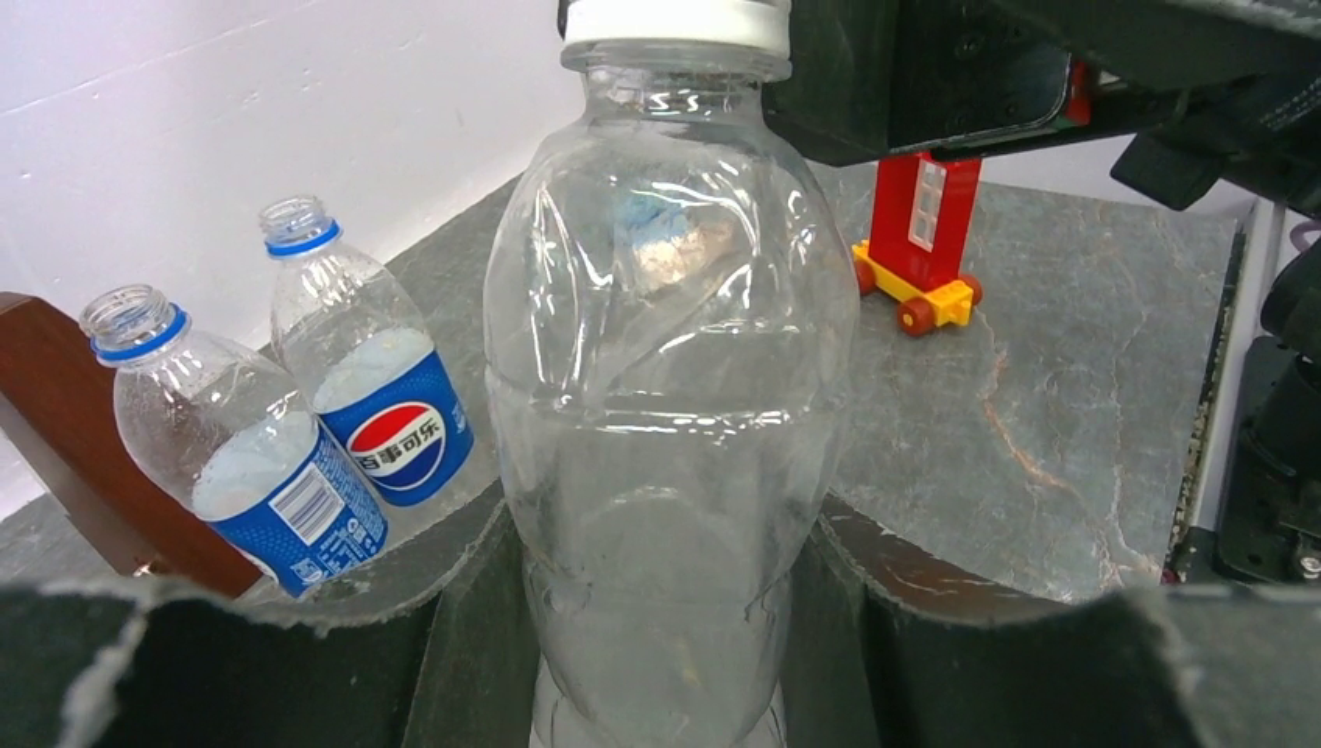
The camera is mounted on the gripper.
If the items were listed from top to bottom as they appear in the image, would the white cap at [759, 35] come before the small bottle at [351, 338]?

yes

If the small bottle at [351, 338] and the white cap at [759, 35] were both pushed leftward across the camera's view, which of the small bottle at [351, 338] or the white cap at [759, 35] would be in the lead?

the small bottle

Switching this landscape shot to portrait by rotating it 90 degrees to the left, is the white cap at [759, 35] above or below the small bottle at [351, 338]?

above

If the items were listed from top to bottom as they appear in the image, would the white cap at [759, 35] come after the small bottle at [351, 338]?

no

